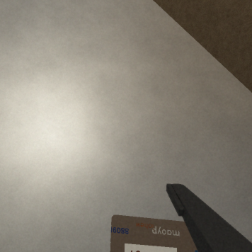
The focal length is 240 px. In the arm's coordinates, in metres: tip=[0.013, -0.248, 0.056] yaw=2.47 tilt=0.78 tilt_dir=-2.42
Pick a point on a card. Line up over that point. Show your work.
Card: at (153, 250)
Going straight down, the gripper lands at: (64, 211)
Error right in the image ≈ 0.074 m
Error up in the image ≈ -0.031 m
Image right, in the arm's axes = (cos(yaw), sin(yaw)) = (cos(2.47), sin(2.47)) = (-0.783, 0.622)
Image up, in the arm's axes = (-sin(yaw), cos(yaw)) = (-0.622, -0.783)
Move = error right · image right + error up · image up = 0.074 · (-0.783, 0.622) + (-0.031) · (-0.622, -0.783) = (-0.039, 0.070) m
Target = tip + move = (0.013, -0.248) + (-0.039, 0.070) = (-0.026, -0.178) m
Distance to move = √((-0.039)² + 0.070²) = 0.080 m
Lined up before the move (within 0.02 m)? 0.080 ≥ 0.02, so no
